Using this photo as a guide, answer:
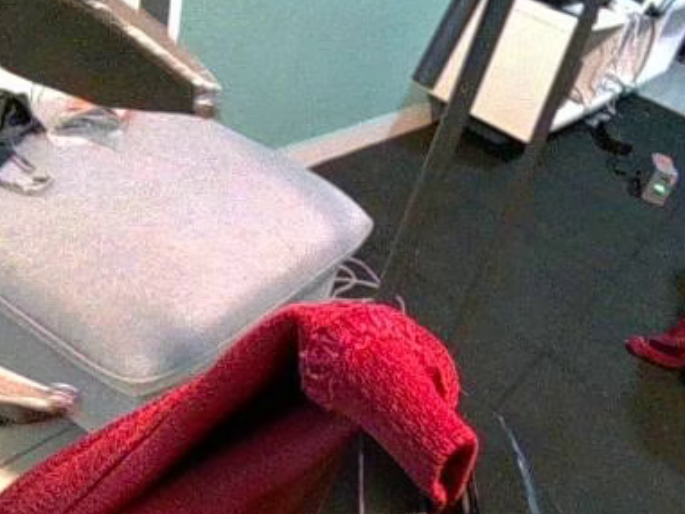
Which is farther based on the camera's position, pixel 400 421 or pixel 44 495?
pixel 44 495

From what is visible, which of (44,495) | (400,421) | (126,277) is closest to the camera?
(400,421)

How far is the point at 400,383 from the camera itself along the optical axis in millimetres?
78

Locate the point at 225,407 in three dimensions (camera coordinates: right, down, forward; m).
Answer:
(-0.015, 0.020, 0.093)

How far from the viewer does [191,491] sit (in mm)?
96

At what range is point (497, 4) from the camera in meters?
0.525

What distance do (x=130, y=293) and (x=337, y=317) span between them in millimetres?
796

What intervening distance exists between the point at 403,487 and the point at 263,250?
898 millimetres

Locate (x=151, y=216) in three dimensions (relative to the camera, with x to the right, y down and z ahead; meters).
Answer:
(-0.252, -0.053, 0.969)

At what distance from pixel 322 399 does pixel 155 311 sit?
77.3 centimetres

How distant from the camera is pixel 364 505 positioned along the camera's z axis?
0.072 meters

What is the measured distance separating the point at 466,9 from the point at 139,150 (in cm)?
71.4

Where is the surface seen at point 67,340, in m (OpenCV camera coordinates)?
(-0.304, 0.093, 0.799)

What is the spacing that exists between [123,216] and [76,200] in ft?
0.224

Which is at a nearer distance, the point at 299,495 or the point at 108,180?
the point at 299,495

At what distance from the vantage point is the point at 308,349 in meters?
0.084

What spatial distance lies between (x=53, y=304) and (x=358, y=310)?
2.641ft

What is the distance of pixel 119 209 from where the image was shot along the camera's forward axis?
971mm

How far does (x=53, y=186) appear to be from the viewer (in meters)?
0.984

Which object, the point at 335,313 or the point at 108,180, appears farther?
the point at 108,180

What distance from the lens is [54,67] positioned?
0.154m

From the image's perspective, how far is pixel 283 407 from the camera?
9.4 centimetres

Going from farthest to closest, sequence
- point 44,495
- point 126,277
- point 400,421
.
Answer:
point 126,277 → point 44,495 → point 400,421
